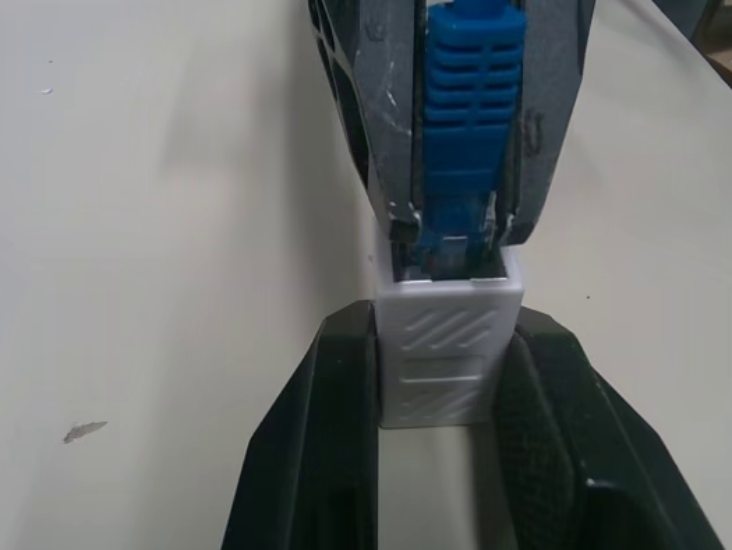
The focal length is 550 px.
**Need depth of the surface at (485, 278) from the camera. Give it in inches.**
The camera is 3 inches from the surface at (485, 278).

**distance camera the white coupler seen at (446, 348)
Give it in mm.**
Maybe 81 millimeters.

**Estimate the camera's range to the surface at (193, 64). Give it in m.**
Roughly 0.18 meters from the viewpoint.

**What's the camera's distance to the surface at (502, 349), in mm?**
82 millimeters from the camera.

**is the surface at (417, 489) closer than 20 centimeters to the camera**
Yes

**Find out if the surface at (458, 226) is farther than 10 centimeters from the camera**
No

